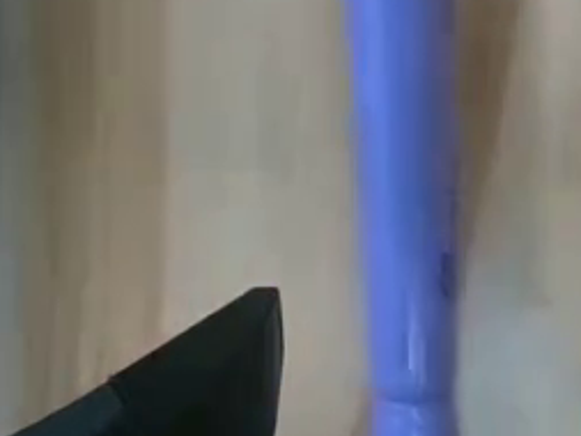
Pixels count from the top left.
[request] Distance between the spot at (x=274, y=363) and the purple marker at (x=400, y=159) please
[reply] 3.8 cm
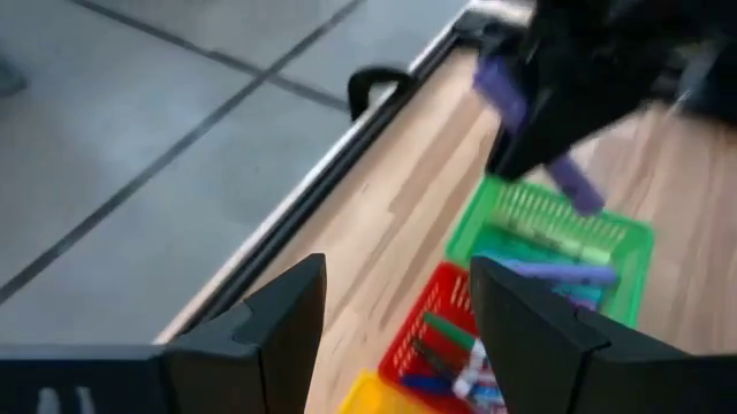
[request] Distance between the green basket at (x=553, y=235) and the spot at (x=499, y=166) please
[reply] 18.1 cm
